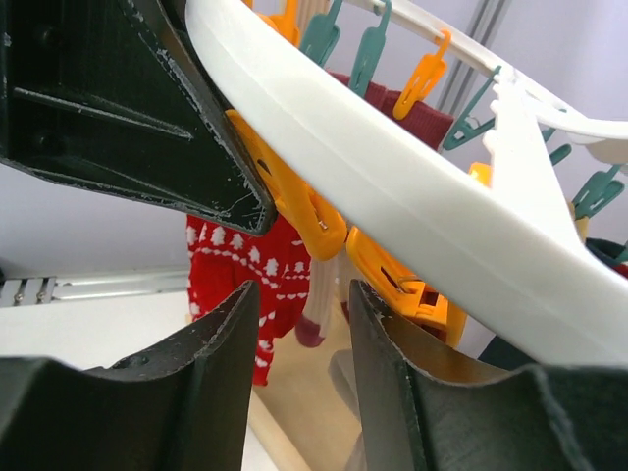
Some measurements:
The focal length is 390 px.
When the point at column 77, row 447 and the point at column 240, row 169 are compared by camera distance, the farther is the point at column 240, row 169.
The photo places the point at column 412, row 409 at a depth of 6.2 cm.
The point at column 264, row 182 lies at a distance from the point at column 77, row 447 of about 10.0 cm.
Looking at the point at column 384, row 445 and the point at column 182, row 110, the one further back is the point at column 182, row 110.
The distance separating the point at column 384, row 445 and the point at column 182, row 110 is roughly 10.5 cm.
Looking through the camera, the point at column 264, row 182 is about 12.8 cm away.
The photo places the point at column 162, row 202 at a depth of 12.5 cm.
